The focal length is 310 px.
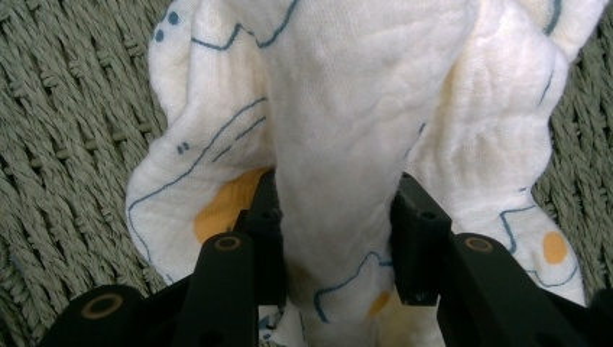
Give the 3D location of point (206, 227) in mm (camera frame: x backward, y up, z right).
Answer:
(-93, -16, -30)

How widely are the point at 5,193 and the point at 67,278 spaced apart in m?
0.039

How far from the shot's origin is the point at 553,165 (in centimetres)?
11.4

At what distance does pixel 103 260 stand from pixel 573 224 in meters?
0.180

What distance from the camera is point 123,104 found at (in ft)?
0.359

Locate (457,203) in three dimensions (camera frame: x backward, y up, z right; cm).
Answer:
(-9.4, -0.9, 4.5)

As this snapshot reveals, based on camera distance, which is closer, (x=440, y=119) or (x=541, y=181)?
(x=440, y=119)

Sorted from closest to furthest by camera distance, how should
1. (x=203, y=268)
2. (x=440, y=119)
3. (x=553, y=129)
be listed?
(x=203, y=268), (x=440, y=119), (x=553, y=129)

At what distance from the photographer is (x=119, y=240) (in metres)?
0.118

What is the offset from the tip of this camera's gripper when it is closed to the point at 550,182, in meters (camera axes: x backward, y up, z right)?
(-0.002, 0.004, 0.081)

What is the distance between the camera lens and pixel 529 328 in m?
0.048

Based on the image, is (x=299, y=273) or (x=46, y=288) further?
(x=46, y=288)

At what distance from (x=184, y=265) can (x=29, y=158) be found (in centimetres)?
7.5

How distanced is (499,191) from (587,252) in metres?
0.064

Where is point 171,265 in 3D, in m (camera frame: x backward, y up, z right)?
(-0.093, -0.027, -0.040)

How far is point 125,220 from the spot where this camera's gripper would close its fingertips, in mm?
78

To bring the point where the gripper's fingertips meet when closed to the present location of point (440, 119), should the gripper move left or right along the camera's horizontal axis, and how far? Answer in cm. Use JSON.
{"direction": "right", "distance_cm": 2.8}

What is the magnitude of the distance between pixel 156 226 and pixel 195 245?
0.012m

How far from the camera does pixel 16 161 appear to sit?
114mm

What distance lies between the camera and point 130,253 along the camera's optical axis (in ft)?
0.389

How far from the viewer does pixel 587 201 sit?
0.117m

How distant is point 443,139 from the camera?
9.0 centimetres

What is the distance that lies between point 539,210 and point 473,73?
0.049 m

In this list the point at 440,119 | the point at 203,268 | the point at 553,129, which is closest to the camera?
the point at 203,268

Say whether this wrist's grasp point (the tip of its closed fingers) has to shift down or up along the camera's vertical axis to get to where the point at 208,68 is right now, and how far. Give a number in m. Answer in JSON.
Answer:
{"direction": "up", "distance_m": 0.034}

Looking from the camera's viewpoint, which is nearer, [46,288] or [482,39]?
[482,39]

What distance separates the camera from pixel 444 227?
0.072 m
